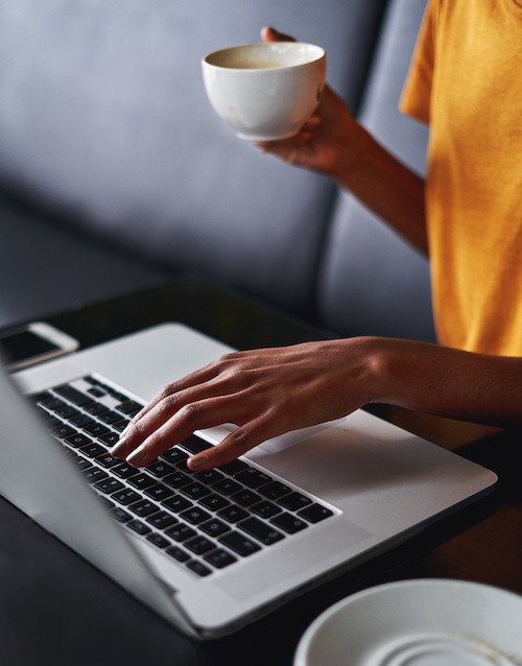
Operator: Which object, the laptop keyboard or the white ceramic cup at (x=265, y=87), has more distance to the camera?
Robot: The white ceramic cup
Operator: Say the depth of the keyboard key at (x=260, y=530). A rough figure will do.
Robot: 94 centimeters
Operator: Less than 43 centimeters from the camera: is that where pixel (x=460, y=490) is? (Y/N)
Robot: N
